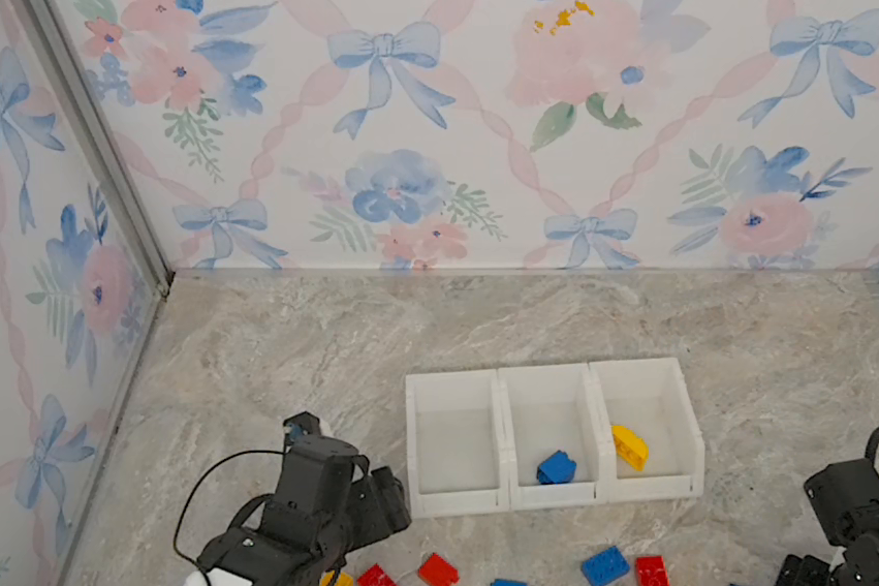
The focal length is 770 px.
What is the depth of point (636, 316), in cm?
118.6
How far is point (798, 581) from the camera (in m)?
0.760
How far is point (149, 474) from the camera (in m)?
1.005
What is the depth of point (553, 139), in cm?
108.4
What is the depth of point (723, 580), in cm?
91.8
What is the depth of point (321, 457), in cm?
64.6
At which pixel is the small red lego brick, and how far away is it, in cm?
(434, 569), 92.1 cm
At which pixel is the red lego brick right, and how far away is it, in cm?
(651, 571), 91.2 cm
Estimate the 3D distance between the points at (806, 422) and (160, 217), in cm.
99.6
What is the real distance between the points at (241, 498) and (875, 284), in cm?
103.0
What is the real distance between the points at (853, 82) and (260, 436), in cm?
91.8
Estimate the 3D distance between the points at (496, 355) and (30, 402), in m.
0.603
